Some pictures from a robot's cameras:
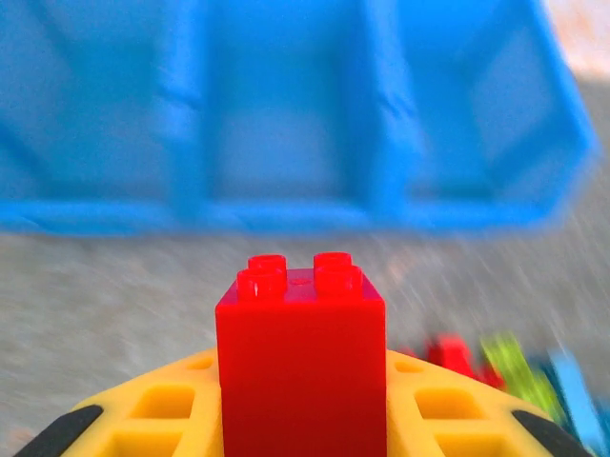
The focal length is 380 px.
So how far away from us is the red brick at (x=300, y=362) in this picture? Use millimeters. approximately 67 mm
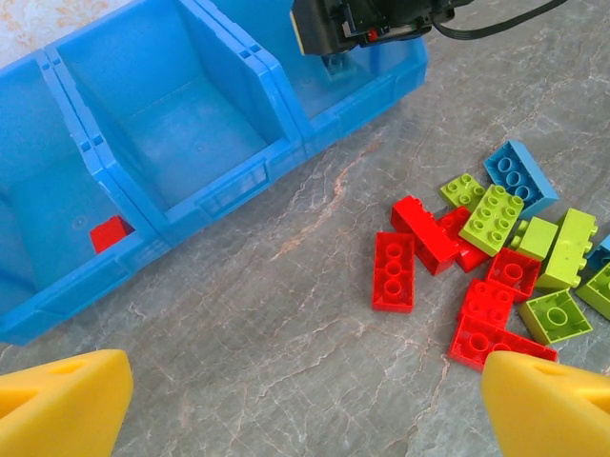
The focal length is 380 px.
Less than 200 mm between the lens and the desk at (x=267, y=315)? no
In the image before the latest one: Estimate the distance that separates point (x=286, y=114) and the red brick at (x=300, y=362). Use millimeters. approximately 352 mm
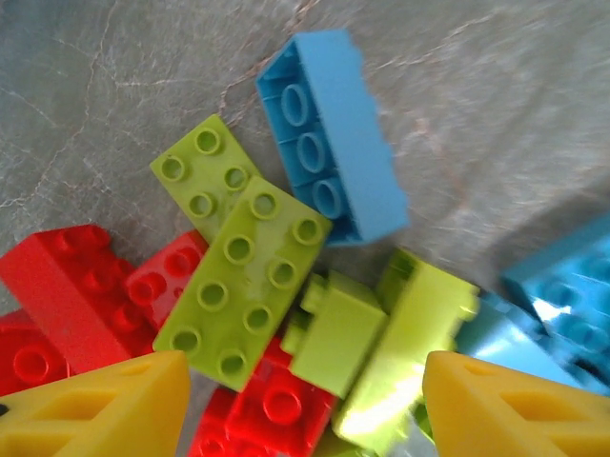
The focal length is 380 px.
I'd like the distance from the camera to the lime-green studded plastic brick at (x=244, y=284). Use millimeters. approximately 119 mm
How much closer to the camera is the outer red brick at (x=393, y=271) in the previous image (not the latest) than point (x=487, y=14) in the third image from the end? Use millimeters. 79 mm
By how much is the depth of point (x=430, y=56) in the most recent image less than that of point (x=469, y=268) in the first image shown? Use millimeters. 214 mm
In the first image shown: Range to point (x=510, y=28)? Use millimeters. approximately 364 mm
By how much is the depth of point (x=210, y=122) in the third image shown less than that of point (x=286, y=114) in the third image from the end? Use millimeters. 253 mm
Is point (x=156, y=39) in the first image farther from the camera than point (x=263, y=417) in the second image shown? yes
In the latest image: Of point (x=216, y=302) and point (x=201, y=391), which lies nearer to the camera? point (x=216, y=302)
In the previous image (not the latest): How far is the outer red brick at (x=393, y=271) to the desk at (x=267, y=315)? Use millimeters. approximately 113 mm
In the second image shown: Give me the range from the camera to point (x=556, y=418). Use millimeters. approximately 69 mm
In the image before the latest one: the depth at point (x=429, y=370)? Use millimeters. approximately 285 mm
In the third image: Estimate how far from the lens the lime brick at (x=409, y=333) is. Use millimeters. approximately 118 mm
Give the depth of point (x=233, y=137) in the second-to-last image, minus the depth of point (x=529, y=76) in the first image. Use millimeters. 84 mm
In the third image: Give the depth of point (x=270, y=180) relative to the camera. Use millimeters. approximately 145 mm
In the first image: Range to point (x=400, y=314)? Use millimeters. approximately 329 mm
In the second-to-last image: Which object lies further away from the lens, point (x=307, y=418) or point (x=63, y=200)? point (x=63, y=200)
